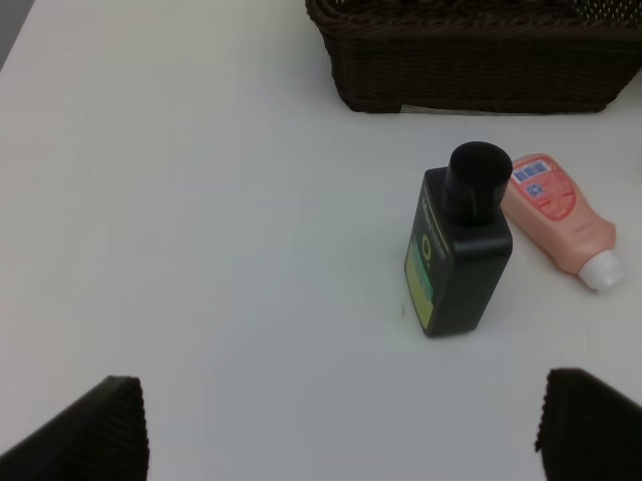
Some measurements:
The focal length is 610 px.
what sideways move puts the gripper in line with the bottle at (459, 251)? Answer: Roughly 7.0 centimetres to the right for the bottle at (459, 251).
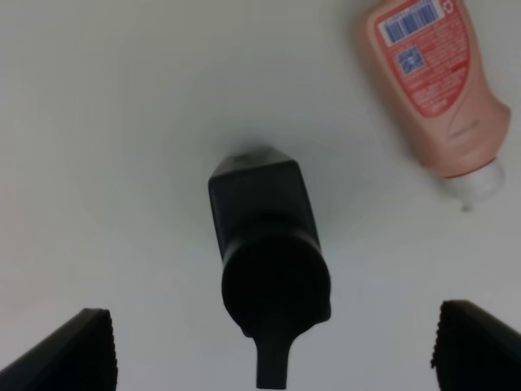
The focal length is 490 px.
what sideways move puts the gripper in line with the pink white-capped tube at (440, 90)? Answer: Roughly 7.8 centimetres to the right for the pink white-capped tube at (440, 90).
